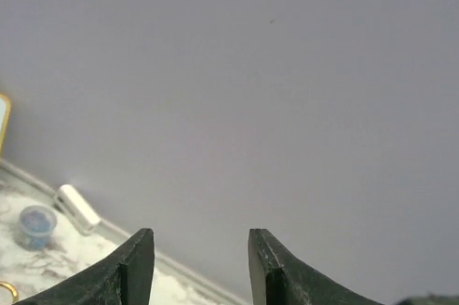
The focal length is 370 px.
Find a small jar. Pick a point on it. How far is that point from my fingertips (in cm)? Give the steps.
Where the fingertips would meet: at (201, 234), depth ≈ 14.9 cm
Small jar: at (37, 220), depth ≈ 61.6 cm
Forward = object depth - fingertip depth = 61.6 - 14.9 = 46.7 cm
Right of the fingertips ≈ -29.9 cm
Down from the fingertips ≈ 3.5 cm
Straight-line distance = sqrt(forward^2 + right^2 + down^2) = sqrt(46.7^2 + (-29.9)^2 + 3.5^2) = 55.6 cm
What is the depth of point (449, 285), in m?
0.683
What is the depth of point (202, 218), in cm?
70.2
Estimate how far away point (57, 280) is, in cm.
61.6
